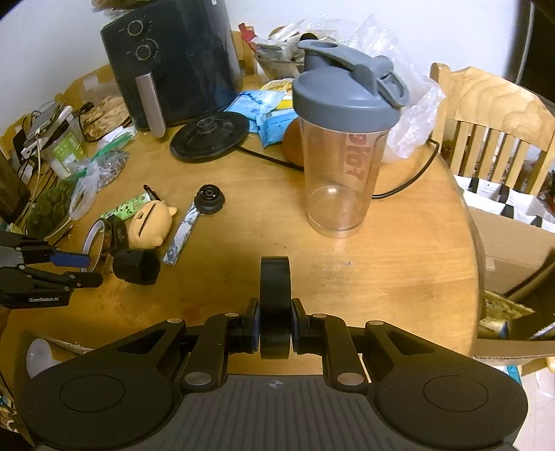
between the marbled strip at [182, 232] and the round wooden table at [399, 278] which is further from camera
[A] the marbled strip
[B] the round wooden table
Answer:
A
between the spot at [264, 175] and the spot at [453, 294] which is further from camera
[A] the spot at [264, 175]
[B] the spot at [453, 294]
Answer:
A
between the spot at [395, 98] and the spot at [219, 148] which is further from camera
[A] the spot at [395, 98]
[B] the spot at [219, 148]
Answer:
B
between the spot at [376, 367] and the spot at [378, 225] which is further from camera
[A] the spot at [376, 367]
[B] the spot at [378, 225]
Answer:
B
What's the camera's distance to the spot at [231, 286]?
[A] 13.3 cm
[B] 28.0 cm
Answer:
B
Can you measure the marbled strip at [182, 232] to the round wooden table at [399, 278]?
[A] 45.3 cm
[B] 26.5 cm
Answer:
B
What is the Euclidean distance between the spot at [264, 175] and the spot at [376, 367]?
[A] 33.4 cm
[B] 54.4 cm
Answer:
A
